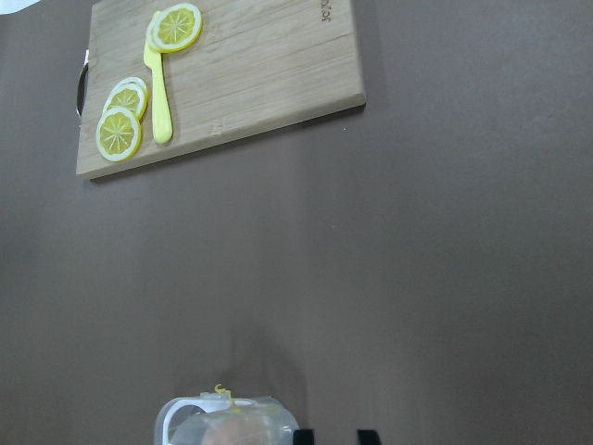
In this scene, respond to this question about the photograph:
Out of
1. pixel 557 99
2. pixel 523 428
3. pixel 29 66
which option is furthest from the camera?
pixel 29 66

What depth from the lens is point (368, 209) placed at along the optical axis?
350mm

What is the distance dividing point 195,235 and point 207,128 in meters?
0.104

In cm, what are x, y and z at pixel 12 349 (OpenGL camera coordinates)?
(-31.5, -14.1, -47.1)

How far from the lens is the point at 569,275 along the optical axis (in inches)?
11.14

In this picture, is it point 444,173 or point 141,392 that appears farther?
point 141,392

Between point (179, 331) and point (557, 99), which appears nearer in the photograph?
point (557, 99)

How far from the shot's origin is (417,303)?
31.6cm

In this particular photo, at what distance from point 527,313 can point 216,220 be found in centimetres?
26.8

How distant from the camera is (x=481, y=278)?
30.4 cm

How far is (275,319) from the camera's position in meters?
0.357

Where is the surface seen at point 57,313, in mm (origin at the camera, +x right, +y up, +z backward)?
(-256, -99, -457)

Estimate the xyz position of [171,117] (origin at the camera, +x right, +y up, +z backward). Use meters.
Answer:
(-0.129, 0.106, -0.439)

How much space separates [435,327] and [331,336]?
0.260 feet

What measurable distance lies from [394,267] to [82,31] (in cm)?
52.3

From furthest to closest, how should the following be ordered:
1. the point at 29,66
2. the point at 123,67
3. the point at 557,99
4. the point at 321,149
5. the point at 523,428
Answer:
the point at 29,66
the point at 123,67
the point at 321,149
the point at 557,99
the point at 523,428

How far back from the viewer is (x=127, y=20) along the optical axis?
511mm

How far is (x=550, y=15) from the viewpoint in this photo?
0.332 meters

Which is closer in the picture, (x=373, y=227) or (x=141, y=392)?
(x=373, y=227)

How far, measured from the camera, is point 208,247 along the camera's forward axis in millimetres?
402

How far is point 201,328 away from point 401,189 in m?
0.212

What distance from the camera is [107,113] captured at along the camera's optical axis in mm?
456

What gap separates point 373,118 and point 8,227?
46.1cm
